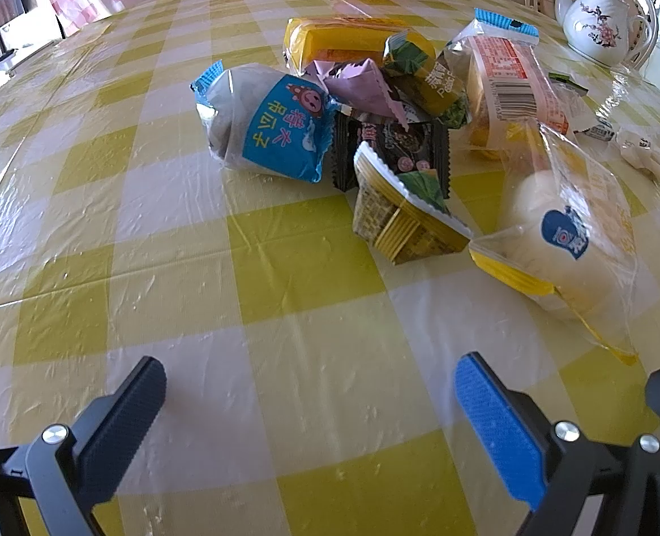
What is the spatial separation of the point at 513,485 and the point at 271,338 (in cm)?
9.1

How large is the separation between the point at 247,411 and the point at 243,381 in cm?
1.1

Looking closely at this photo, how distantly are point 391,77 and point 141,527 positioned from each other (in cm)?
21.3

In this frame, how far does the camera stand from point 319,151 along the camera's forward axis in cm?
14.8

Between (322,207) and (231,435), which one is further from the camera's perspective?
(322,207)

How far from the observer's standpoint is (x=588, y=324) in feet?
0.36

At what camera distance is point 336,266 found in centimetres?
13.9

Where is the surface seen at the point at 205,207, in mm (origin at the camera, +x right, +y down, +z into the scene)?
(-59, -28, 156)

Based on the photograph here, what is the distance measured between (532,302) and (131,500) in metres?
0.17

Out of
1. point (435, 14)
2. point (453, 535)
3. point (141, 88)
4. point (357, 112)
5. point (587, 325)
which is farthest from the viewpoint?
point (435, 14)

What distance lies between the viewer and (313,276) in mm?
136

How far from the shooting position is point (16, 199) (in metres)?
0.16

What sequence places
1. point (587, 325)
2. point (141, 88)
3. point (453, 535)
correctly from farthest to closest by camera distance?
1. point (141, 88)
2. point (587, 325)
3. point (453, 535)

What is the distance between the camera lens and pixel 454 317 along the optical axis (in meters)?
0.13

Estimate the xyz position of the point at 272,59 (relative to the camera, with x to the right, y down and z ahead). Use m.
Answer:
(-0.047, -0.180, 0.259)

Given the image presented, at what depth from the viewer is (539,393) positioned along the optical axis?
0.359 feet

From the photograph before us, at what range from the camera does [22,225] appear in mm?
147

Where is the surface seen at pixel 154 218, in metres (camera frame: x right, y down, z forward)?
(-0.084, -0.024, 0.151)

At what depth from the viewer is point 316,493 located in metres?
0.09

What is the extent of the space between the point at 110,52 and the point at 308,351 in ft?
1.48

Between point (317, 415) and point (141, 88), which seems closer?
point (317, 415)

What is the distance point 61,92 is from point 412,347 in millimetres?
404

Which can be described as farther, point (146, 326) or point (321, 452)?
point (146, 326)
